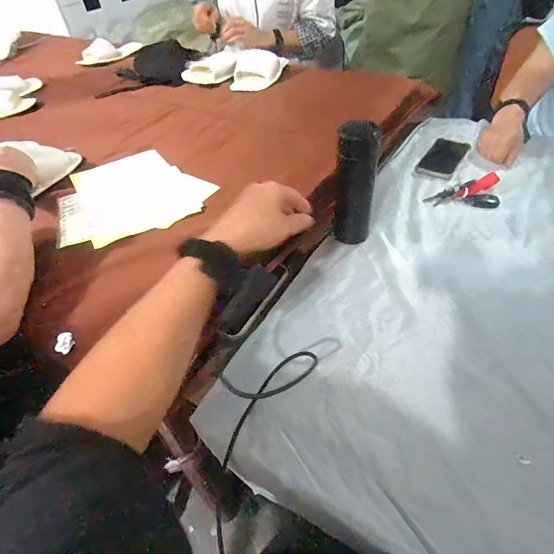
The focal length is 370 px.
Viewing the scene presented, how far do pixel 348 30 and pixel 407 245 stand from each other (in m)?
2.04

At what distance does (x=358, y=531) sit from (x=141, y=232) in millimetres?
476

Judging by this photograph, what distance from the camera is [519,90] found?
96.8cm

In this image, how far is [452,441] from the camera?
43.6 centimetres

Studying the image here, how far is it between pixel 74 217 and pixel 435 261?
598mm

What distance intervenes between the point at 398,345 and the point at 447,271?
0.563 ft

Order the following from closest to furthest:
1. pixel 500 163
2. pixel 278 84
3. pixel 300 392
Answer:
pixel 300 392 < pixel 500 163 < pixel 278 84

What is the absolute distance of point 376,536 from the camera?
14.78 inches

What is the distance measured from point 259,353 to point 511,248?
477 millimetres

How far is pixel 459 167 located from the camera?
83.7cm

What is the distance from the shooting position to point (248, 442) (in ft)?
1.46

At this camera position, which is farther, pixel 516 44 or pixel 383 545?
pixel 516 44

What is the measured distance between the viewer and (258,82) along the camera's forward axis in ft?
3.20

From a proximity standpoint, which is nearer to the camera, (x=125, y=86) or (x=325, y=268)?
(x=325, y=268)

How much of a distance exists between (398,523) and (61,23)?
107.73 inches

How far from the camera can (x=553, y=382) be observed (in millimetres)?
472

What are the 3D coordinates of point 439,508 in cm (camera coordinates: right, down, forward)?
(17.1, 24.4, 39.2)

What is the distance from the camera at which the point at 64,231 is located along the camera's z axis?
1.870 feet

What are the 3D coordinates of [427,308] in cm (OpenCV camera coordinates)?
(22.3, 4.7, 55.3)

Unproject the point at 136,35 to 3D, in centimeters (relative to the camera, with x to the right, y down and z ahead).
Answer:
(-81.7, -140.6, 217.0)

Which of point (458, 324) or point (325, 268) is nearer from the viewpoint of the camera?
point (458, 324)

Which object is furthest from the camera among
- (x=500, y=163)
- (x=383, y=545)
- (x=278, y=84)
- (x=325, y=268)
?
(x=278, y=84)

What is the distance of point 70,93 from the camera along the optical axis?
3.612 feet
